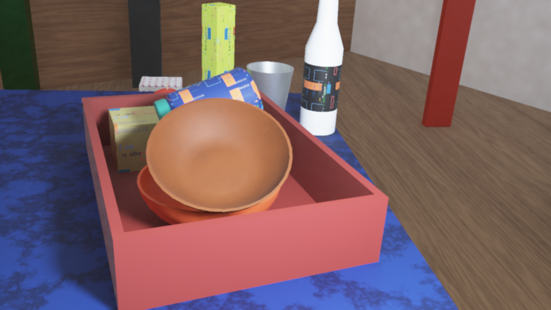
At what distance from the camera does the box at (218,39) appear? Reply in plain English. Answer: From where the picture was taken, the box at (218,39) is about 0.916 m away.
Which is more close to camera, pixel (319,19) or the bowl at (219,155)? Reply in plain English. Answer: Pixel (319,19) and the bowl at (219,155) differ in depth, and the closer of them is the bowl at (219,155).
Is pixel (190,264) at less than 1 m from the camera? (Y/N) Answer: Y
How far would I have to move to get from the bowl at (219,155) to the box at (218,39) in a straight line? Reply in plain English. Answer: The bowl at (219,155) and the box at (218,39) sit about 0.392 m from each other.
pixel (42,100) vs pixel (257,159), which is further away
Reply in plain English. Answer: Of pixel (42,100) and pixel (257,159), the one with the larger depth is pixel (42,100).
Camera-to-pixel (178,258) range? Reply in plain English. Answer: By my estimate, pixel (178,258) is 0.455 m from the camera.
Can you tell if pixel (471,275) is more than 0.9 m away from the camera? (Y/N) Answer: Y
